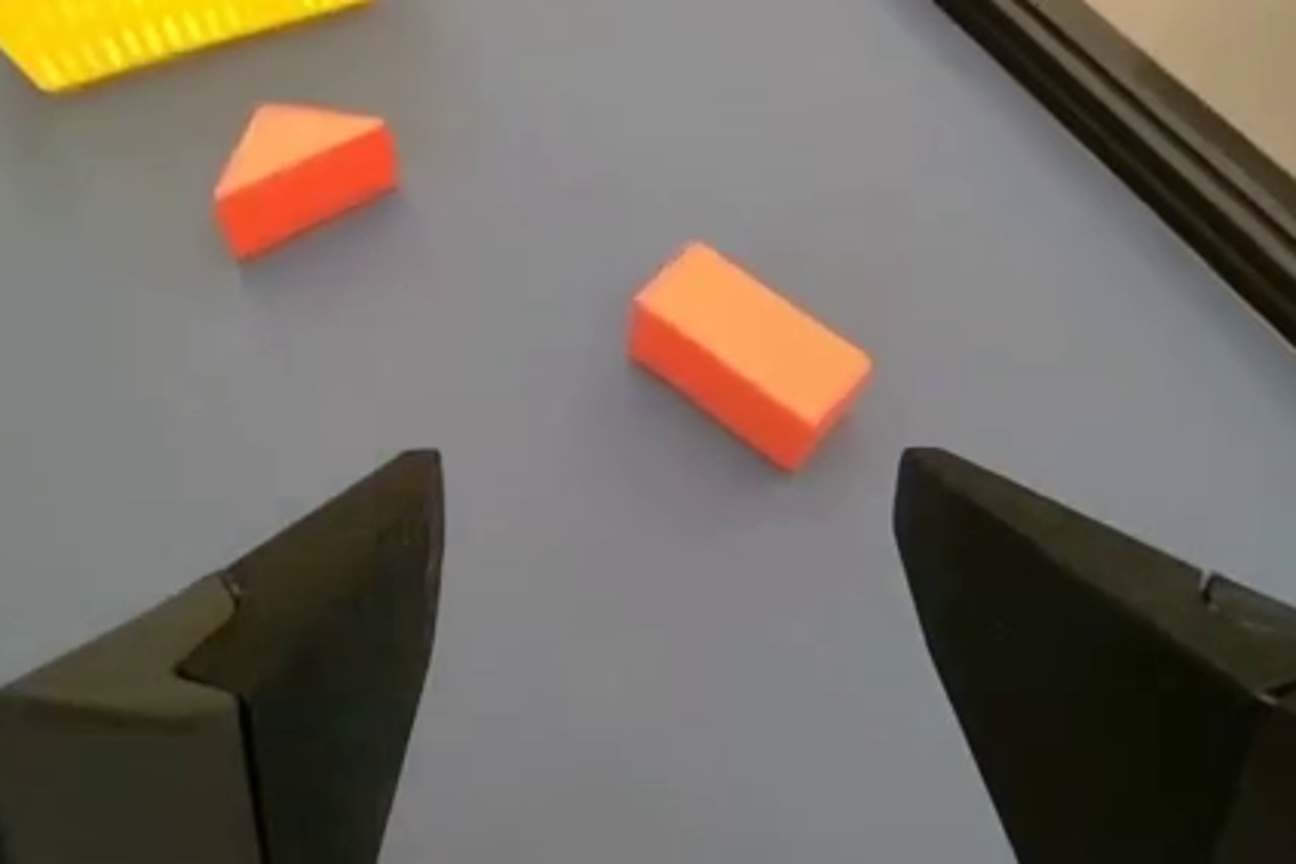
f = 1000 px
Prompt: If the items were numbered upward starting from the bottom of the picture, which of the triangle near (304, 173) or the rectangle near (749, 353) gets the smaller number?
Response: the rectangle

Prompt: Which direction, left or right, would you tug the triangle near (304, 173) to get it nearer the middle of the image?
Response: right

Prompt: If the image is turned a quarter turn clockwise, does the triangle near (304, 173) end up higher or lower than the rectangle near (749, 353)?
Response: higher

